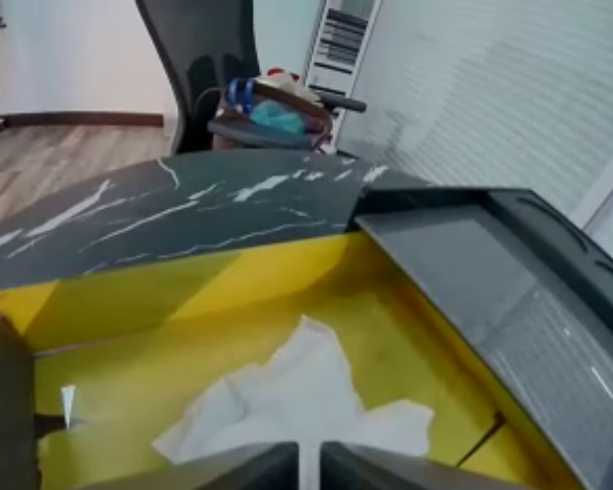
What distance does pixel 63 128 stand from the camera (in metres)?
1.80

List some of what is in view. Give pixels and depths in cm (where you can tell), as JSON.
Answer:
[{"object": "white crumpled tissue", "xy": [281, 392]}, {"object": "open yellow box", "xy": [166, 294], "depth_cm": 15.2}]

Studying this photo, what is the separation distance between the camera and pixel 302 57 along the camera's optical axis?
6.531 ft

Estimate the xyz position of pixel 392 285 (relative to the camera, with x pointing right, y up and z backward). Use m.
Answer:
(0.064, -0.030, -0.227)

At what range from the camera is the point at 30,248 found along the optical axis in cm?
18.5

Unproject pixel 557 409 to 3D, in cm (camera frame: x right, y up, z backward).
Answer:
(12.3, -7.6, -11.5)

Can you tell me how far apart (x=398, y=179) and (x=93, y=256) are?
368 millimetres

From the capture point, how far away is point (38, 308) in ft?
0.39

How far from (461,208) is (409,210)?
6.2 centimetres

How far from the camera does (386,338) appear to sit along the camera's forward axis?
0.19m

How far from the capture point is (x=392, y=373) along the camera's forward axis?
17.1 cm

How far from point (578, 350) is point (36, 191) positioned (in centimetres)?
187.7

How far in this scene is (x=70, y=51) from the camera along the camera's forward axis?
1560 mm

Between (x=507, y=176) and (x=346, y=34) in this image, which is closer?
(x=507, y=176)

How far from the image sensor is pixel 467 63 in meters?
0.69

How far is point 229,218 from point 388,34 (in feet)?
3.63

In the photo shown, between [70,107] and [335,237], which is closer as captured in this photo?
[335,237]

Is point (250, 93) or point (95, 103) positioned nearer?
point (250, 93)
